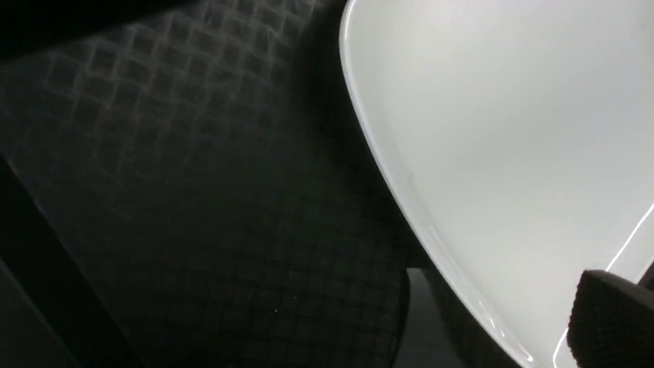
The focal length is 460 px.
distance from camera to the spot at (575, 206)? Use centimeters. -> 27.7 centimeters
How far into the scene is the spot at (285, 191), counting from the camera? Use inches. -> 7.8 inches
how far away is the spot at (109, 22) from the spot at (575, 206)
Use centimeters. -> 26.0 centimeters
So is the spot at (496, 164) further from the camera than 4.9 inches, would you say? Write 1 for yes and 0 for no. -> 1
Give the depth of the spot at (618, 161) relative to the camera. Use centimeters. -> 29.6 centimeters
